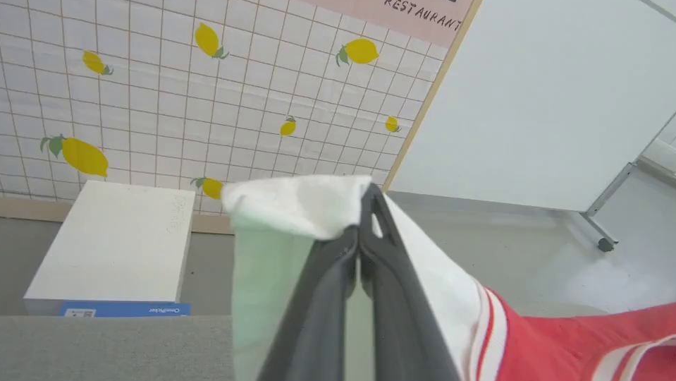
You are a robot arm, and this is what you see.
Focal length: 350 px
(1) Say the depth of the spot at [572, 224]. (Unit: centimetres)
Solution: About 161.3 centimetres from the camera.
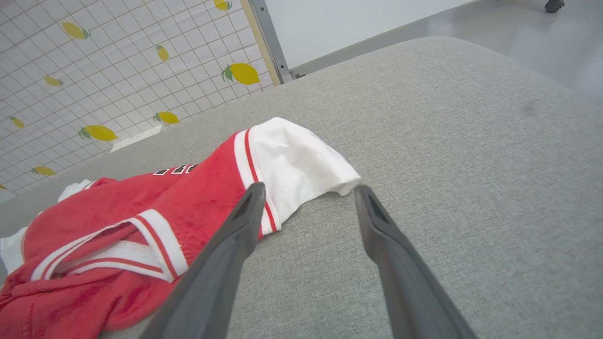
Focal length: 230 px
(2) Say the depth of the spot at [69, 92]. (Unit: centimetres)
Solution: About 73.5 centimetres from the camera.
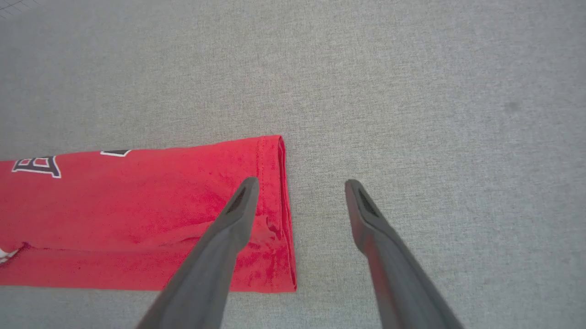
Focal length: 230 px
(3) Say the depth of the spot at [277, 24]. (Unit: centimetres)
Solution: About 21.6 centimetres from the camera.
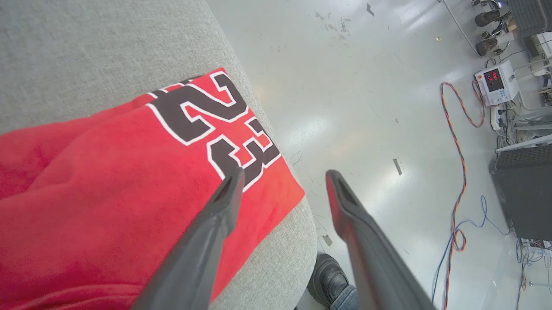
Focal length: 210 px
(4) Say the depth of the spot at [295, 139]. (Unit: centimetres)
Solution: About 64.7 centimetres from the camera.
